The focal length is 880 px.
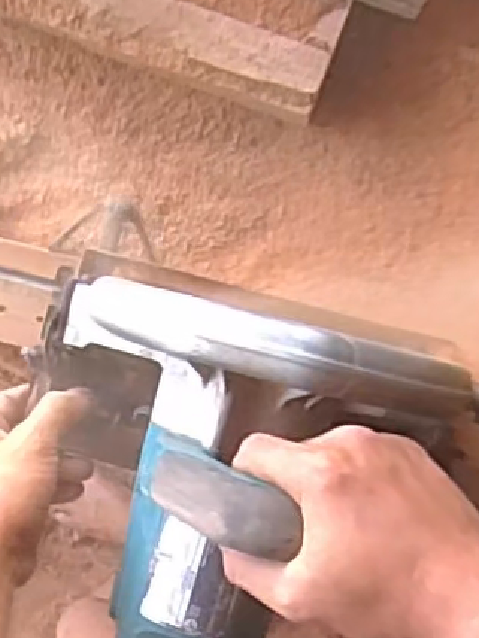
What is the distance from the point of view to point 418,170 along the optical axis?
2.238 ft

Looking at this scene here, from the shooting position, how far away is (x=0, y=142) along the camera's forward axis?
0.68 metres

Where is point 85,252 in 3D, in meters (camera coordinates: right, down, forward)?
(-0.098, -0.041, 0.557)

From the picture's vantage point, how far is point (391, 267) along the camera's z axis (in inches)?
26.77

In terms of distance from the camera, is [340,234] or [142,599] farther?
[340,234]

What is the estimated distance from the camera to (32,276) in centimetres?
56.3

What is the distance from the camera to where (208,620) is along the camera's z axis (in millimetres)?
467

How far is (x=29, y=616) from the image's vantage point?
4.188 ft

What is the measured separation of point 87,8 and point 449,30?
0.26m

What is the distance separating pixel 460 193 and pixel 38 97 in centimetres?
32.3

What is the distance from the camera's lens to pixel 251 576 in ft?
1.34

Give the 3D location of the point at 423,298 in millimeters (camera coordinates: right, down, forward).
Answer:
(134, -13, 681)

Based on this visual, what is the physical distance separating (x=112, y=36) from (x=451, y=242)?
28.7cm

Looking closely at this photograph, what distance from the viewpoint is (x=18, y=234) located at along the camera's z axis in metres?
0.68

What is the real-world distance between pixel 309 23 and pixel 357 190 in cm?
12.2

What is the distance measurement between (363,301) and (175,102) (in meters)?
0.20

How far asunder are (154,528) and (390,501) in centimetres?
15.0

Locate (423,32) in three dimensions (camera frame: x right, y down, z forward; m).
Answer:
(0.126, -0.200, 0.667)

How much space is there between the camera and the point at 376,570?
1.206 feet
